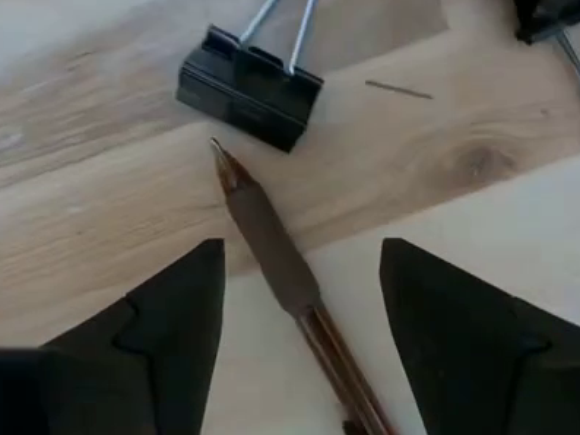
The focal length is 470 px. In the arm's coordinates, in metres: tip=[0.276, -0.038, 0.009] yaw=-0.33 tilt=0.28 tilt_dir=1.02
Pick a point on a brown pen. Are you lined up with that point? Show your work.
Brown pen: pixel (275, 241)
Where the gripper would land: (297, 246)
Gap right in the picture ≈ -0.007 m
Gap up in the picture ≈ 0.001 m
Picture right, in the arm's axes = (cos(yaw), sin(yaw)) = (cos(-0.33), sin(-0.33)) = (0.946, -0.324)
Picture up, in the arm's axes = (-sin(yaw), cos(yaw)) = (0.324, 0.946)
Move = gap right × picture right + gap up × picture up = -0.007 × (0.946, -0.324) + 0.001 × (0.324, 0.946) = (-0.006, 0.003) m
Target = tip + move = (0.276, -0.038) + (-0.006, 0.003) = (0.270, -0.035) m
Length of the move = √((-0.006)² + 0.003²) = 0.007 m
Lined up (within 0.02 m)? 0.007 < 0.02, so yes
